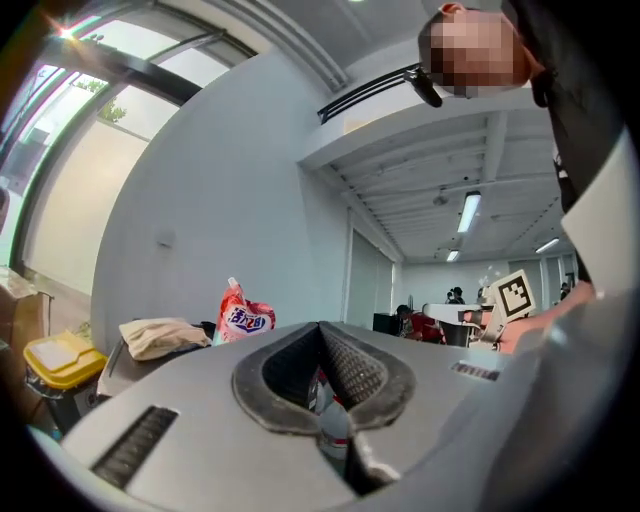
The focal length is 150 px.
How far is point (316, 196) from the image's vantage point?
1.694 meters

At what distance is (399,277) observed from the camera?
4.688m

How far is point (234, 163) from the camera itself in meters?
0.964

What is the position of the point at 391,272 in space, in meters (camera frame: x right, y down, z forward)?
(2.402, 0.674, 4.588)

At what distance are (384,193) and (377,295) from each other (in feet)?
8.078

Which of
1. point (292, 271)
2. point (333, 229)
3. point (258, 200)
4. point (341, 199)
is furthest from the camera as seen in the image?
point (341, 199)

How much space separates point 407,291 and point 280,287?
4.755 m

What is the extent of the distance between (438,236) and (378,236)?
1.636 metres

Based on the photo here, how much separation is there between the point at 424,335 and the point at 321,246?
192.4 centimetres

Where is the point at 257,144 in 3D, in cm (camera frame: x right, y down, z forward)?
(-53.5, -95.4, 111.1)

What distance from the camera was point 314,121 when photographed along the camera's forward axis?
1.779 meters

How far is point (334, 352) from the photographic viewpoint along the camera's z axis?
3.59 inches

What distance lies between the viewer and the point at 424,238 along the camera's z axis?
3335mm

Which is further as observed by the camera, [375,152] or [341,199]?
[341,199]

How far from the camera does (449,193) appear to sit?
66.03 inches

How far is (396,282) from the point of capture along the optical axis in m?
4.603

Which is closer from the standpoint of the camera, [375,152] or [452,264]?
[375,152]

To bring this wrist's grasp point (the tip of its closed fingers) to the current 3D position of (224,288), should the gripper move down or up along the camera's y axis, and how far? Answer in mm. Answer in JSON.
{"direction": "down", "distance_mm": 191}

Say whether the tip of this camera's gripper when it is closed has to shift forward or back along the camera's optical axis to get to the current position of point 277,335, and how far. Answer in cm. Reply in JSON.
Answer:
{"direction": "back", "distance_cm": 1.9}

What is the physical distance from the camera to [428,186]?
1.740 meters

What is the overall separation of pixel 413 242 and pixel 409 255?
126.6 centimetres

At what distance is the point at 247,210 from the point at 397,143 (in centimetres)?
162.2

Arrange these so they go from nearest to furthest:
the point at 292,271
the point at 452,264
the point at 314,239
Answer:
the point at 292,271 < the point at 314,239 < the point at 452,264

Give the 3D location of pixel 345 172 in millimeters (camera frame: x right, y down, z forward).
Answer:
(369, -1065, 1854)

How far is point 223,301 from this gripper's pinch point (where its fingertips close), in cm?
42.0

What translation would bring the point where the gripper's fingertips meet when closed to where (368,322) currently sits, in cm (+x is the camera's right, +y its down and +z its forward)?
(109.2, 148.7, 288.8)

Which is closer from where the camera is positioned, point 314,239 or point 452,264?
point 314,239
